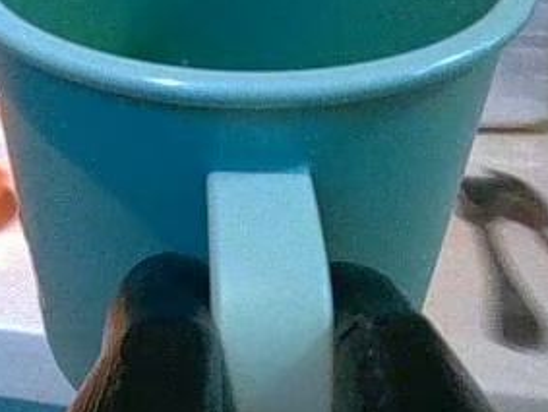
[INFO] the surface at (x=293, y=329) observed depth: 0.075 m
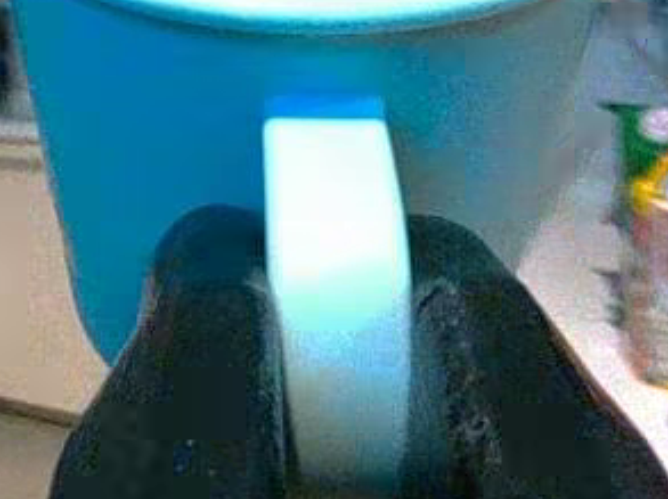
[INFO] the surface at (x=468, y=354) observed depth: 0.067 m
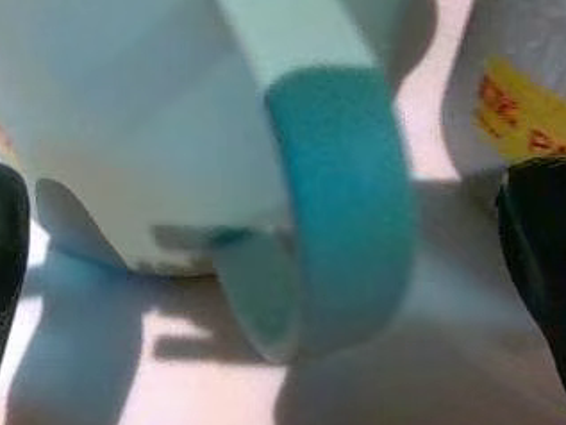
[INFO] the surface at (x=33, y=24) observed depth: 0.084 m
